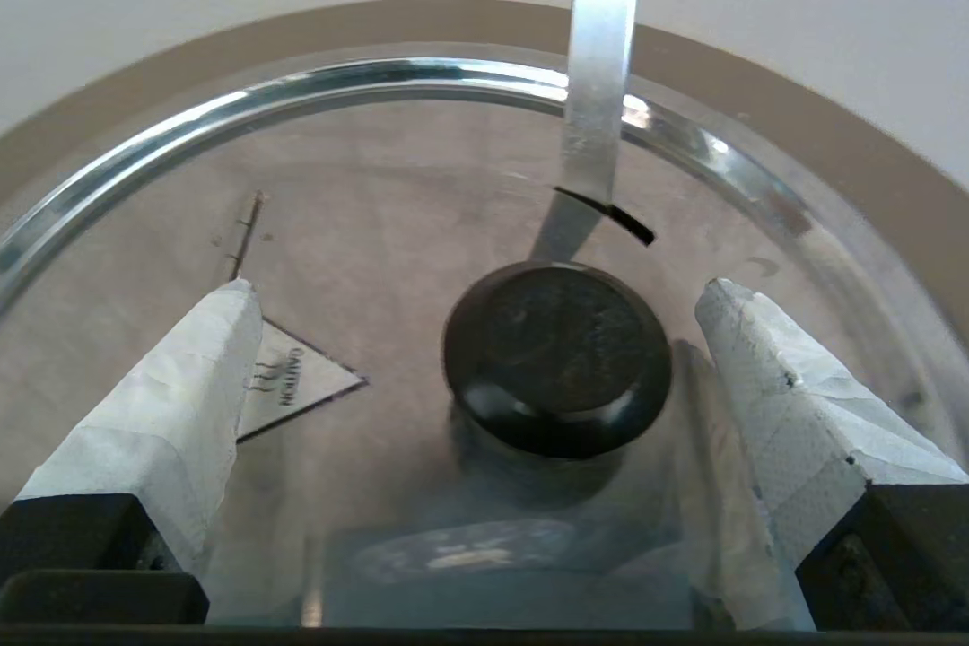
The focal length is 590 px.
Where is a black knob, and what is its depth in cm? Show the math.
Pixel: (558, 355)
Opposite edges: (442, 350), (672, 369)
Span in pixels = √((672 − 442)² + (369 − 350)²) = 231 px
Actual span ≈ 4.4 cm
Distance = focal length × actual span ÷ span in pixels = 590 × 4.4 ÷ 231 = 11.2 cm
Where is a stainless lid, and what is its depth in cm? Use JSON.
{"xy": [393, 267], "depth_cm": 15.3}
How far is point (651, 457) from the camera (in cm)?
12.3
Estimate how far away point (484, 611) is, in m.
0.109
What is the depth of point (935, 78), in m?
0.184
